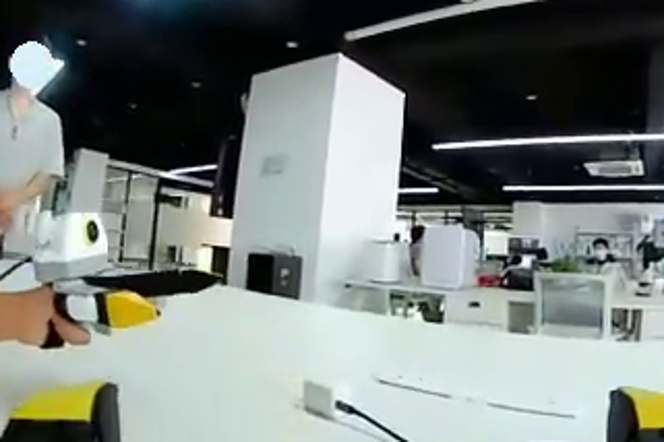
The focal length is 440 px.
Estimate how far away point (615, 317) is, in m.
2.119
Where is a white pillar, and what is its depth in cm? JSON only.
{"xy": [323, 135], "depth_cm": 334.6}
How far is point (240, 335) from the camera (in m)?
0.837
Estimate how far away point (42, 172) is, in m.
1.460
